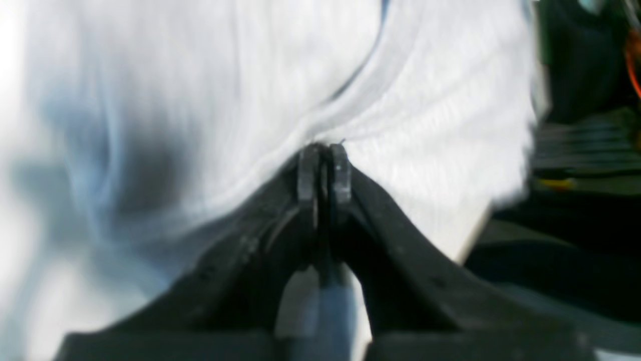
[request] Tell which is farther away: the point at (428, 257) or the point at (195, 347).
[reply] the point at (428, 257)
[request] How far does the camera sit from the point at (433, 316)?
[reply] 5.0 cm
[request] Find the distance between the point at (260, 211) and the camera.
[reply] 8.2 cm
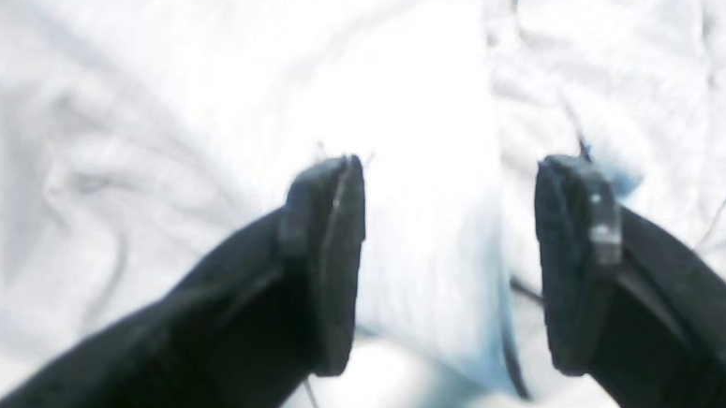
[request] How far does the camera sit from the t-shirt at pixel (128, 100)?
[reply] 21.1 cm
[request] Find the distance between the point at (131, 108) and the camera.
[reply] 21.1 cm
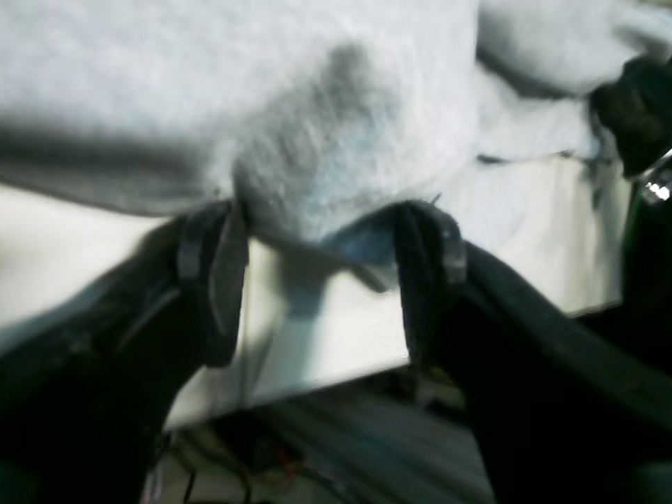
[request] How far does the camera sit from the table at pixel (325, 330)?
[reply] 14.7 cm
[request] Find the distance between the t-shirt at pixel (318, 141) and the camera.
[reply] 10.7 cm
